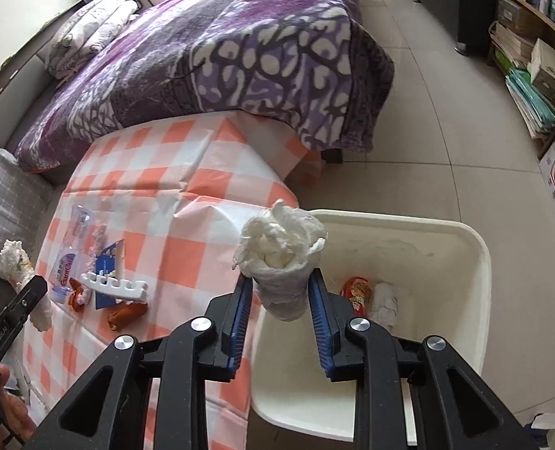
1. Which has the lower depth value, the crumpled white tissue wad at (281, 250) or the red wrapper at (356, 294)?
crumpled white tissue wad
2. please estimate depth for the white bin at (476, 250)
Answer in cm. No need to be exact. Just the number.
20
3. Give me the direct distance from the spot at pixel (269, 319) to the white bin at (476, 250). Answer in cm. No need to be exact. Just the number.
23
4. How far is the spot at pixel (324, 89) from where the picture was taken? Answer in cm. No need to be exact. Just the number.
34
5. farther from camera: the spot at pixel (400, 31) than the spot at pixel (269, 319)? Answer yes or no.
Yes
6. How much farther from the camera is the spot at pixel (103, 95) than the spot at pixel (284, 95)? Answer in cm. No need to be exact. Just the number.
12
